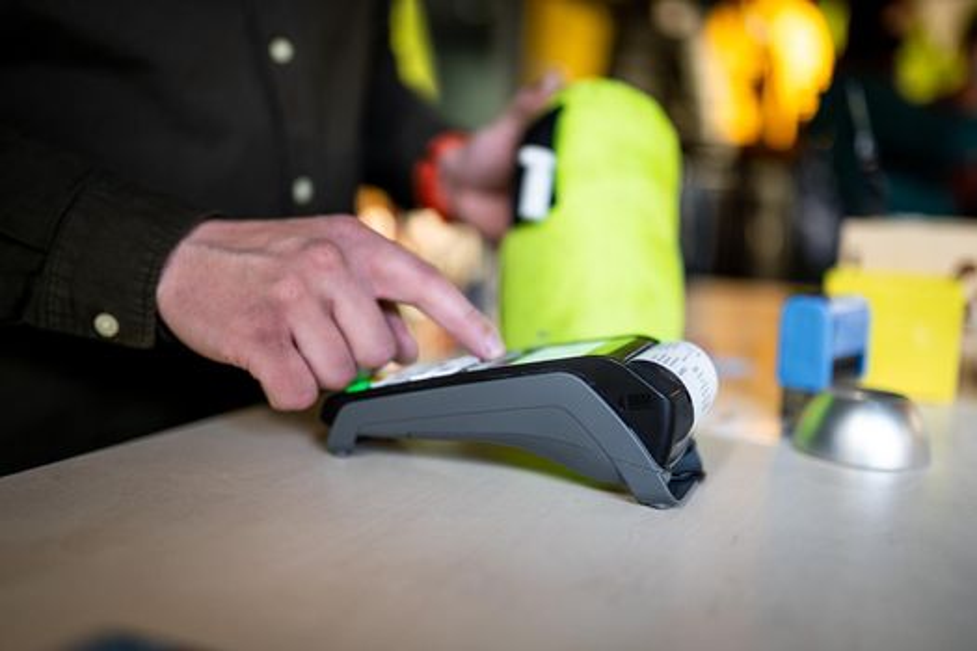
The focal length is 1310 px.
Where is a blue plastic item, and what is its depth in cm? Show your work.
Position in the image: (821, 341)
Edge pixels: (782, 385), (860, 298)
Span in pixels = √((860 − 782)² + (385 − 298)²) = 117 px
Actual span ≈ 6.4 cm
Distance from the camera = focal length × actual span / span in pixels = 1310 × 6.4 / 117 = 71.7 cm
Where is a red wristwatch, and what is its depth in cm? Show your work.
Position in the image: (430, 172)
Edge pixels: (427, 207), (443, 132)
Span in pixels = √((443 − 427)² + (207 − 132)²) = 77 px
Actual span ≈ 5.5 cm
Distance from the camera = focal length × actual span / span in pixels = 1310 × 5.5 / 77 = 93.6 cm
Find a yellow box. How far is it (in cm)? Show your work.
Position in the image: (909, 330)
Edge pixels: (873, 272), (951, 400)
Span in pixels = √((951 − 873)² + (400 − 272)²) = 150 px
Actual span ≈ 9.0 cm
Distance from the camera = focal length × actual span / span in pixels = 1310 × 9.0 / 150 = 78.6 cm
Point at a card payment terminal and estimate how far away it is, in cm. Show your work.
Position in the image: (553, 408)
Edge pixels: (326, 400), (706, 411)
Span in pixels = √((706 − 326)² + (411 − 400)²) = 380 px
Actual span ≈ 16.6 cm
Distance from the camera = focal length × actual span / span in pixels = 1310 × 16.6 / 380 = 57.2 cm
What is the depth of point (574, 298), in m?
0.697
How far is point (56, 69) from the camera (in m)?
0.717
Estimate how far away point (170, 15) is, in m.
0.734
